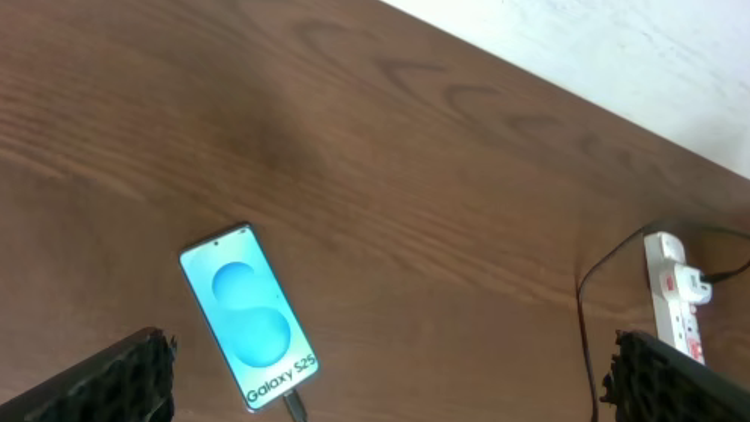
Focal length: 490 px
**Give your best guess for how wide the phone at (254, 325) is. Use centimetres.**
Probably around 6.6 cm.

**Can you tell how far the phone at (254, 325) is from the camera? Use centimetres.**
I'd estimate 42.1 cm.

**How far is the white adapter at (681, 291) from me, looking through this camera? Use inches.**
It's 25.2 in away.

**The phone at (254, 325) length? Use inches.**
5.8 in or so.

